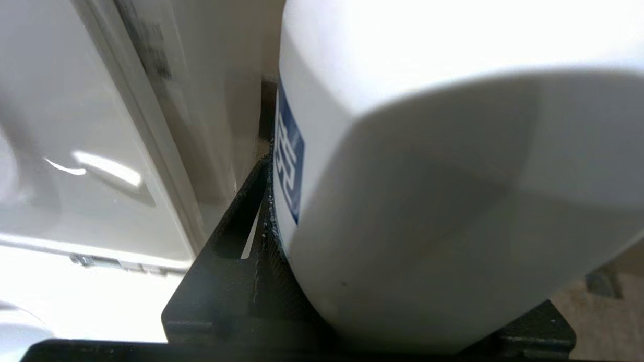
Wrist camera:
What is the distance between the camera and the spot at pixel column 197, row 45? 7.7 inches.
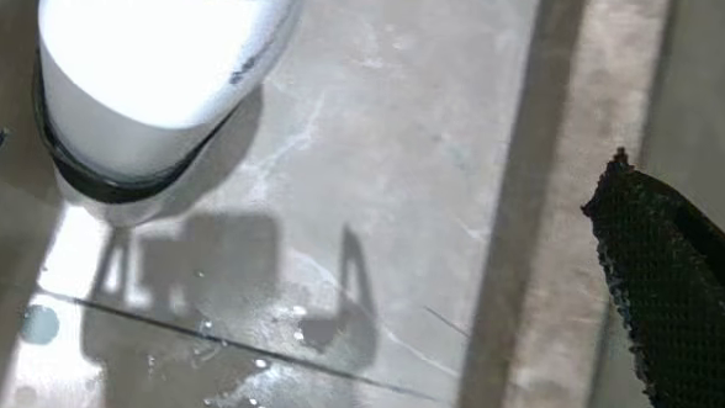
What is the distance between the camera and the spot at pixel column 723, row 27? 17.5 inches.
